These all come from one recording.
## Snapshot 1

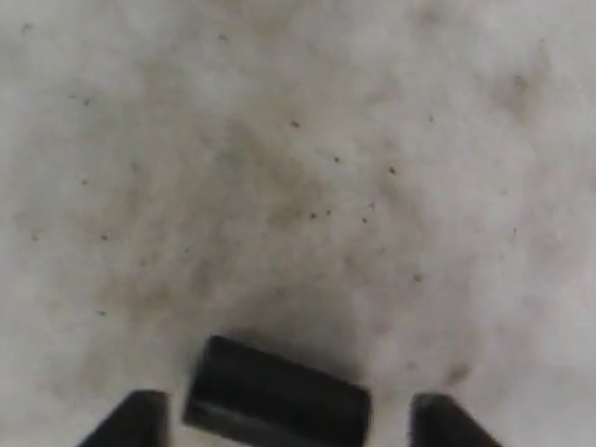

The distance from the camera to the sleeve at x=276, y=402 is 13.2 centimetres.
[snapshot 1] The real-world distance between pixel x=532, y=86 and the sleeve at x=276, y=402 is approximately 8.0 centimetres.
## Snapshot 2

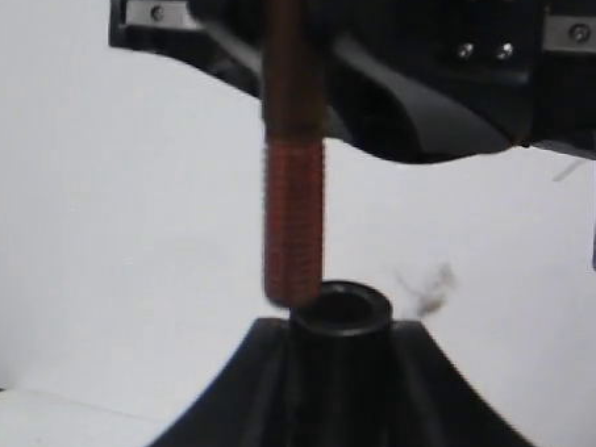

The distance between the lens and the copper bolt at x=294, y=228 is 8.9 centimetres.
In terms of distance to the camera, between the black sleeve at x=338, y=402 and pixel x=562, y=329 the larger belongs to pixel x=562, y=329.
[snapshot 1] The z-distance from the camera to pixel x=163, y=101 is 13.9 centimetres.
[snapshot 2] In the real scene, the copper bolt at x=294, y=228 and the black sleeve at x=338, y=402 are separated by 3.3 centimetres, point to point.
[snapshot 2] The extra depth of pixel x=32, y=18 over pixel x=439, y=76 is 60.2 centimetres.
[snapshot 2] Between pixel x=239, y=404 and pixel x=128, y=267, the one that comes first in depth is pixel x=239, y=404.
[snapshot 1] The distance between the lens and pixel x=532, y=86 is 14.2 centimetres.
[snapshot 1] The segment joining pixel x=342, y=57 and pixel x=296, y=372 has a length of 6.2 centimetres.
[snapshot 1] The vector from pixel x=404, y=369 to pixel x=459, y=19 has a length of 7.1 centimetres.
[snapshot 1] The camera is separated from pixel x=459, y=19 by 14.0 centimetres.
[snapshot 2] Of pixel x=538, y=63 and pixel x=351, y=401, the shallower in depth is pixel x=351, y=401.
